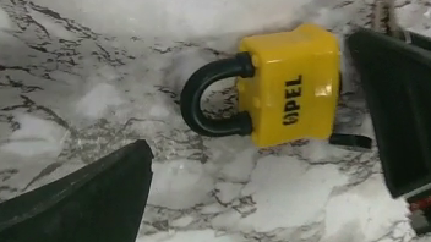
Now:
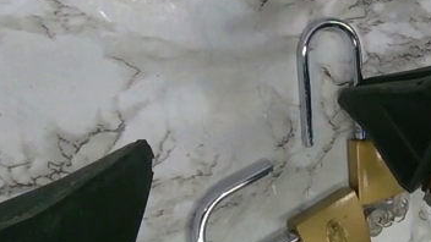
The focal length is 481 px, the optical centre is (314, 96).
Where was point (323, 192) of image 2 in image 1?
out of view
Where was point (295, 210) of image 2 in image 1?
out of view
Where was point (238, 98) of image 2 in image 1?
out of view
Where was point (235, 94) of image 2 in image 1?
out of view
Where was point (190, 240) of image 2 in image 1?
out of view
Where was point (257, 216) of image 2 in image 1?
out of view
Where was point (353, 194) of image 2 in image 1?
out of view
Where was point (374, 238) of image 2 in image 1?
out of view
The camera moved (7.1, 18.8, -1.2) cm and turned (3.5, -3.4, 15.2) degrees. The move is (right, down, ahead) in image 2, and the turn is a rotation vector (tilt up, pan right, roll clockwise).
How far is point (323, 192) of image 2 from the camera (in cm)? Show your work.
In image 1: out of view, so can't triangulate
Depth ≈ 31.9 cm
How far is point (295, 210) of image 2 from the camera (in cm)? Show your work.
In image 1: out of view, so can't triangulate
Depth ≈ 30.5 cm
